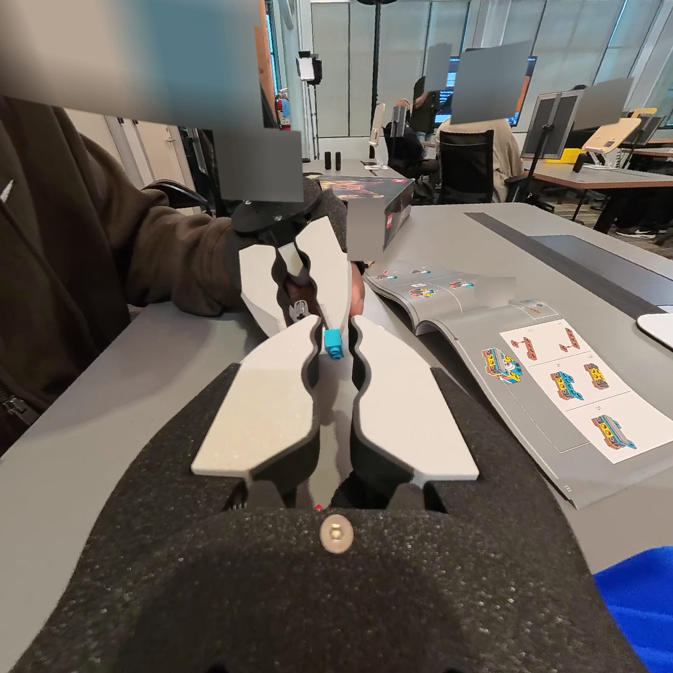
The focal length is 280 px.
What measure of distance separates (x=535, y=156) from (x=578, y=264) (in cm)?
178.6

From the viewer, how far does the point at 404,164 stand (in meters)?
3.825

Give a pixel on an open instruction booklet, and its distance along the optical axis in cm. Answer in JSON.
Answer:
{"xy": [546, 364], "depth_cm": 23.3}

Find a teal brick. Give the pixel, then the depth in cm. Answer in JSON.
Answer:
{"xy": [334, 344], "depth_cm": 14.1}

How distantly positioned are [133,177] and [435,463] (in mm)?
3662

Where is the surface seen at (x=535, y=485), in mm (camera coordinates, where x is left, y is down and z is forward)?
(-44, 33, 62)

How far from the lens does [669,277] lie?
1.277ft

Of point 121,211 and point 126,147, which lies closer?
point 121,211

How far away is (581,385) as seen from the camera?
22.3cm

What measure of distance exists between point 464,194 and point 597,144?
1.199 meters

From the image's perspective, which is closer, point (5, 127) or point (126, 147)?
point (5, 127)

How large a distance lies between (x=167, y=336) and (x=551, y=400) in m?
0.358

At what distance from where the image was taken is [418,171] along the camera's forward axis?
3938 mm

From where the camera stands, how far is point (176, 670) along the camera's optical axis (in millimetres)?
36

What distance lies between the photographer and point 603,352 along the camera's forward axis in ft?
0.878

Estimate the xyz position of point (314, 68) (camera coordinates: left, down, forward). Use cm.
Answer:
(30.7, -382.3, 402.3)

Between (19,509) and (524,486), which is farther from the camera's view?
(19,509)

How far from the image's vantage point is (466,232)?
562 mm

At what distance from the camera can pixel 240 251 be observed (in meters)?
0.200
